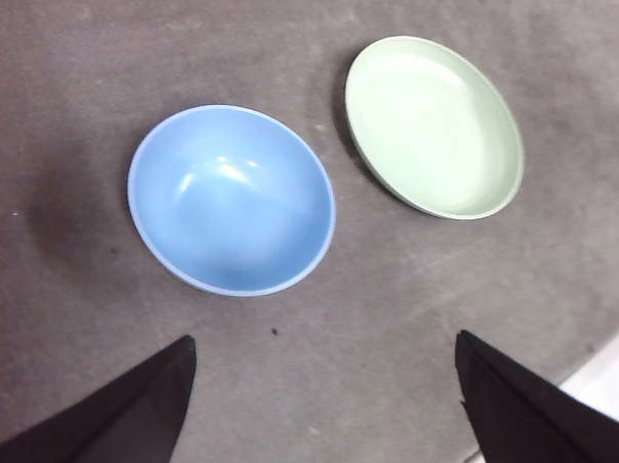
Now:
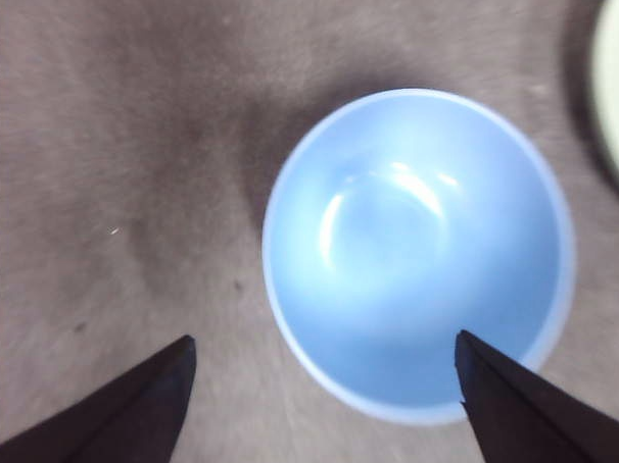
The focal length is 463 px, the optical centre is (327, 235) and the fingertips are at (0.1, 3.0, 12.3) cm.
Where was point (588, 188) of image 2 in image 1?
[361, 185]
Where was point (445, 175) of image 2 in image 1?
[255, 166]
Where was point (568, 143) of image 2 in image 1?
[343, 158]
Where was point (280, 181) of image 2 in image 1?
[134, 163]
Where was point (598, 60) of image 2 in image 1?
[347, 105]
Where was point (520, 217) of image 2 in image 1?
[306, 187]
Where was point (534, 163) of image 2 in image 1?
[306, 150]
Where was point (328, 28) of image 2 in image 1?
[173, 88]
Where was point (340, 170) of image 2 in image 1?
[181, 162]
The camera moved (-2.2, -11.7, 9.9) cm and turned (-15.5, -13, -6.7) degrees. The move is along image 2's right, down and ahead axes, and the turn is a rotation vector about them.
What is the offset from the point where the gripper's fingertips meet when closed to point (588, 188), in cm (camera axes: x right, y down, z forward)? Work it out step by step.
Match in image 1: (361, 185)
Lens distortion: small
Without the rotation = (361, 185) rotated by (15.5, 13, 6.7) degrees = (492, 57)
Disparity in y = 57 - 188 = -131 px
Pixels from centre = 57 - 235 = -178 px
Depth = (focal length · move down - pixels from centre · move ahead) / disparity = (463 · (-11.7) - (-178) · 9.9) / (-131) = (-5417.1 - (-1762.2)) / (-131) = -3654.9 / (-131) = 27.9 cm
Right of the camera = (x - centre x) · depth / focal length = (588 - 327) · 27.9 / 463 = 15.7 cm
Down from the camera = (y - centre y) · depth / focal length = (188 - 235) · 27.9 / 463 = -2.8 cm
From the fingertips = (right, down, depth) - fingertips = (15.7, -2.8, 27.9) - (0.1, 3.0, 12.3) = (15.6, -5.8, 15.6) cm
Between the fingers? no
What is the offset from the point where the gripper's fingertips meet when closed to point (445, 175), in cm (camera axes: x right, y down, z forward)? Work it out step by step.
Match in image 1: (255, 166)
Lens distortion: small
Without the rotation = (255, 166) rotated by (15.5, 13, 6.7) degrees = (377, 28)
Disparity in y = 28 - 175 = -147 px
Pixels from centre = 28 - 235 = -207 px
Depth = (focal length · move down - pixels from centre · move ahead) / disparity = (463 · (-11.7) - (-207) · 9.9) / (-147) = (-5417.1 - (-2049.3)) / (-147) = -3367.8 / (-147) = 22.9 cm
Right of the camera = (x - centre x) · depth / focal length = (445 - 327) · 22.9 / 463 = 5.8 cm
Down from the camera = (y - centre y) · depth / focal length = (175 - 235) · 22.9 / 463 = -3.0 cm
From the fingertips = (right, down, depth) - fingertips = (5.8, -3.0, 22.9) - (0.1, 3.0, 12.3) = (5.7, -6.0, 10.6) cm
Between the fingers? no
